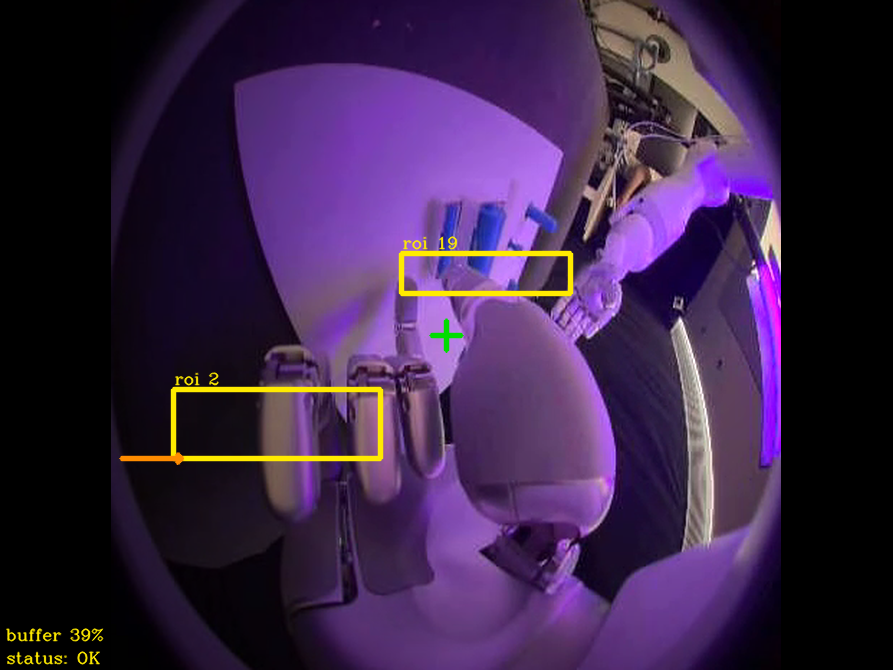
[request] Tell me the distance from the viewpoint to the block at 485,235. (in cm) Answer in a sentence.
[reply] The camera is separated from the block at 485,235 by 16.0cm.
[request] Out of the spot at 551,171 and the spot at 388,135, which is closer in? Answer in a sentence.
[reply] Looking at the spot at 551,171 and the spot at 388,135, the camera sits closer to the spot at 388,135.
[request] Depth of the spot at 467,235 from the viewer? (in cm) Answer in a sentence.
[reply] The camera is separated from the spot at 467,235 by 16.3cm.
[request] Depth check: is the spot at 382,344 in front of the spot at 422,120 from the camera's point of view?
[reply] No.
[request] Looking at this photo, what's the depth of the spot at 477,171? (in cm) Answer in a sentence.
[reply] Relative to the camera, the spot at 477,171 sits at a depth of 14.6cm.
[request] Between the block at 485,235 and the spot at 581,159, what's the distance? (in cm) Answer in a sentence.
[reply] Measured in 3D, the distance from the block at 485,235 to the spot at 581,159 is 43.7cm.
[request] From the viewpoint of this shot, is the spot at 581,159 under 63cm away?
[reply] Yes.
